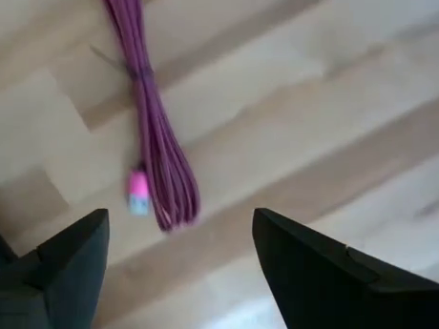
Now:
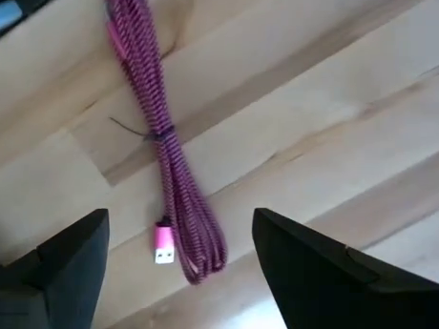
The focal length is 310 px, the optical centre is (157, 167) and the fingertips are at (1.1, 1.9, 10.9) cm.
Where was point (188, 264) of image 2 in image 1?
[163, 217]
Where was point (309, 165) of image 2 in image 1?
[278, 120]
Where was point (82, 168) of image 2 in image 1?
[61, 110]
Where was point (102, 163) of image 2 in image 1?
[81, 104]
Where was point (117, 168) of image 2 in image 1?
[96, 109]
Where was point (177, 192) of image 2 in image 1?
[154, 139]
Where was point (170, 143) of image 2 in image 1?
[148, 85]
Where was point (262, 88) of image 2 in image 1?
[236, 40]
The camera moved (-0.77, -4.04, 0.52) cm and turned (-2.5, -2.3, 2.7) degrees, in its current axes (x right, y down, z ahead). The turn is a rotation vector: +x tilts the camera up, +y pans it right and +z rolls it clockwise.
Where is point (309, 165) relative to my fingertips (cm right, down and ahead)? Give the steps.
In image 1: (278, 120)
Lens distortion: small
With the camera's turn undone = (278, 120) rotated by (2.5, 2.3, -2.7) degrees = (291, 99)
Disparity in y = 99 − 165 = -66 px
Pixels from centre = 99 − 167 = -68 px
Depth = (focal length × move down − pixels from centre × move ahead) ÷ disparity = (310 × (-4.04) − (-68) × 0.52) ÷ (-66) = (-1252.4 − (-35.36)) ÷ (-66) = -1217.04 ÷ (-66) = 18.4 cm
Right of the camera = (x − centre x) × depth ÷ focal length = (309 − 157) × 18.4 ÷ 310 = 9.0 cm
Down from the camera = (y − centre y) × depth ÷ focal length = (165 − 167) × 18.4 ÷ 310 = -0.1 cm
From the fingertips = (right, down, depth) − fingertips = (9.0, -0.1, 18.4) − (1.1, 1.9, 10.9) = (7.9, -2.0, 7.5) cm
Between the fingers? no
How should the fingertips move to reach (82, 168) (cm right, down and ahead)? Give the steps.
In image 1: (61, 110)
Lens distortion: small
With the camera's turn undone = (61, 110) rotated by (2.5, 2.3, -2.7) degrees = (71, 101)
Disparity in y = 101 − 168 = -67 px
Pixels from centre = 101 − 167 = -66 px
Depth = (focal length × move down − pixels from centre × move ahead) ÷ disparity = (310 × (-4.04) − (-66) × 0.52) ÷ (-67) = (-1252.4 − (-34.32)) ÷ (-67) = -1218.08 ÷ (-67) = 18.2 cm
Right of the camera = (x − centre x) × depth ÷ focal length = (82 − 157) × 18.2 ÷ 310 = -4.4 cm
Down from the camera = (y − centre y) × depth ÷ focal length = (168 − 167) × 18.2 ÷ 310 = 0.1 cm
From the fingertips = (right, down, depth) − fingertips = (-4.4, 0.1, 18.2) − (1.1, 1.9, 10.9) = (-5.5, -1.8, 7.3) cm
Between the fingers? no
